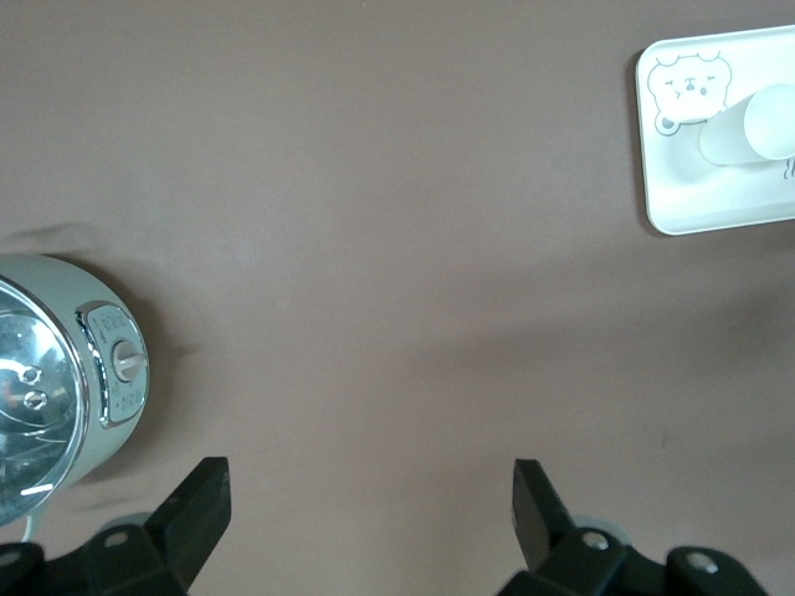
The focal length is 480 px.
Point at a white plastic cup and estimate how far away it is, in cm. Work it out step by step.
Location: (754, 130)
Opposite edges: (747, 97), (747, 163)
Size in the image = 163 - 97 = 66 px
Real size ≈ 6.8 cm
Depth = focal length · real size / size in the image = 480 · 6.8 / 66 = 49.5 cm
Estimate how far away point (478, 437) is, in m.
0.580
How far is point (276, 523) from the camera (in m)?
0.573
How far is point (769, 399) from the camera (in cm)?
60.2
